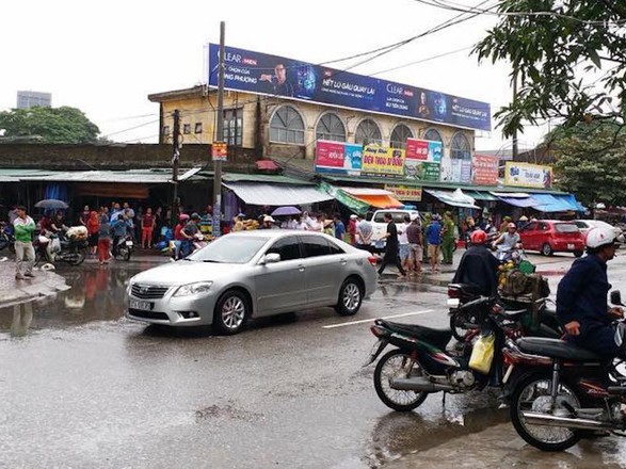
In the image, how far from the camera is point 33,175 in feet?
89.9

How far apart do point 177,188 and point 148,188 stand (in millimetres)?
1375

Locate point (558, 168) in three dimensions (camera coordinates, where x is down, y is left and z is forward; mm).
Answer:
(-4151, -15524, 43259)

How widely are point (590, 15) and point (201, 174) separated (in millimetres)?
21409

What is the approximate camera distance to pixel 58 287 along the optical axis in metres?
15.3

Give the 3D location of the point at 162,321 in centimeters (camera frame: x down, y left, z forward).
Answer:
(123, 213, 971)

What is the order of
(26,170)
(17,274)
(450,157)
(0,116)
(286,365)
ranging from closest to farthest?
1. (286,365)
2. (17,274)
3. (26,170)
4. (450,157)
5. (0,116)

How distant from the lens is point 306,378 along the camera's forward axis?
7.70 m

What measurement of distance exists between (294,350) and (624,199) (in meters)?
38.1

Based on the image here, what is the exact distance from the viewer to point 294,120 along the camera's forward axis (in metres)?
31.7

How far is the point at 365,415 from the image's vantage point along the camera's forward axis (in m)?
6.53

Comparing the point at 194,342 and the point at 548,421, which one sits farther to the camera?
the point at 194,342

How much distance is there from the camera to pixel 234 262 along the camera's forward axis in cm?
1059

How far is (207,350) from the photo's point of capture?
355 inches

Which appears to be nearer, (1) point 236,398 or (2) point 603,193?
(1) point 236,398

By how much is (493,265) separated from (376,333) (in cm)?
269

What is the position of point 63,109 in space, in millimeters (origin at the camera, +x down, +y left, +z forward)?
(-11310, 22521, 61937)

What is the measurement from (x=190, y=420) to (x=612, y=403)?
3.57 meters

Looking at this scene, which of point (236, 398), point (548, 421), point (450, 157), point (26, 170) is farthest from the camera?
point (450, 157)

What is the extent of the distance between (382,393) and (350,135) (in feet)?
93.0

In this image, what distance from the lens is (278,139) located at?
3096 centimetres

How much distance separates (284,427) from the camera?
604 cm

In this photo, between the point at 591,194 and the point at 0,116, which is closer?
the point at 591,194
